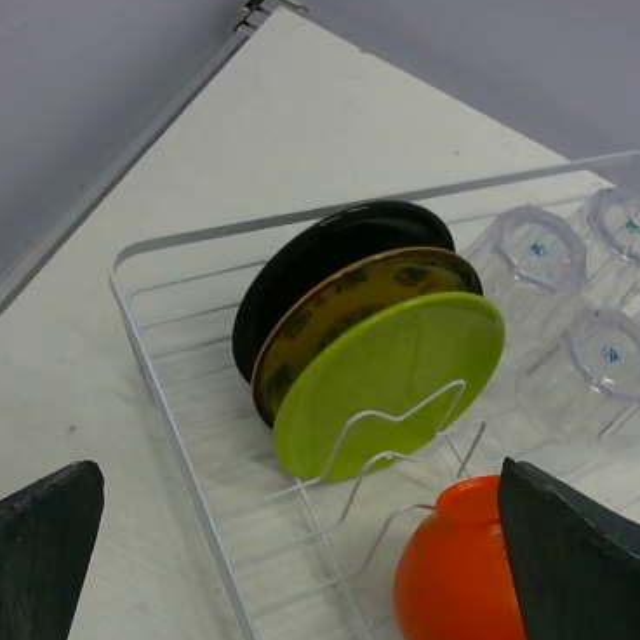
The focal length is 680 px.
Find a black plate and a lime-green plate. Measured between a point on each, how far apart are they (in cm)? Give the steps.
Black plate: at (367, 228), depth ≈ 35.9 cm
Lime-green plate: at (426, 341), depth ≈ 35.9 cm
Difference in the image plane ≈ 6.8 cm
Depth difference = 35.9 - 35.9 = 0.0 cm
Distance = √(difference in the image plane² + depth difference²) = √(6.8² + 0.0²) = 6.8 cm
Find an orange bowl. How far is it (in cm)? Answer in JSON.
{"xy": [453, 583], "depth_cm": 31.7}
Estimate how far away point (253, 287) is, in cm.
35.9
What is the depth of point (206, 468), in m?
0.42
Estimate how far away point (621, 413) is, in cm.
39.8
